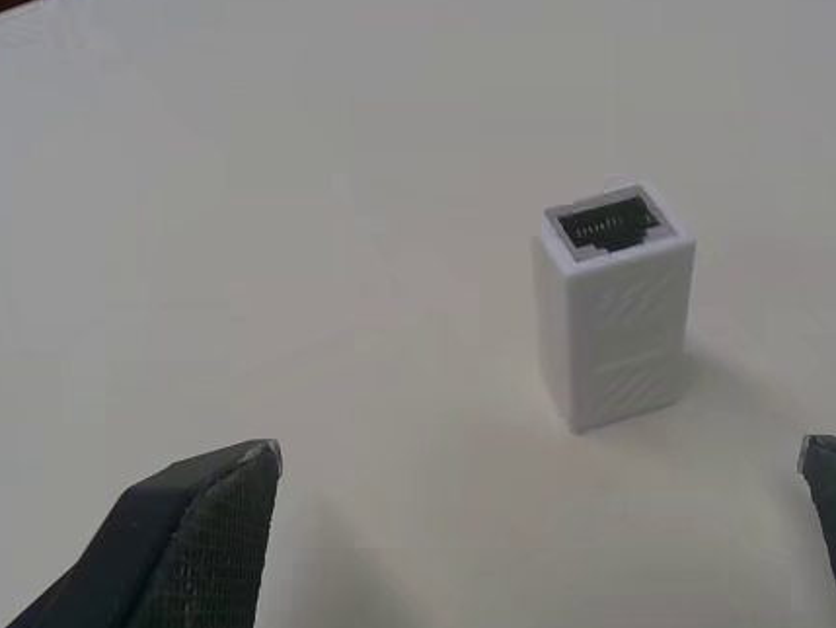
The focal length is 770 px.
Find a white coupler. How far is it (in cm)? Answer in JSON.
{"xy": [614, 307], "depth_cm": 11.5}
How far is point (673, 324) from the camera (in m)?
0.121
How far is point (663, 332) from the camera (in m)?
0.122
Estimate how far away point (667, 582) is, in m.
0.111
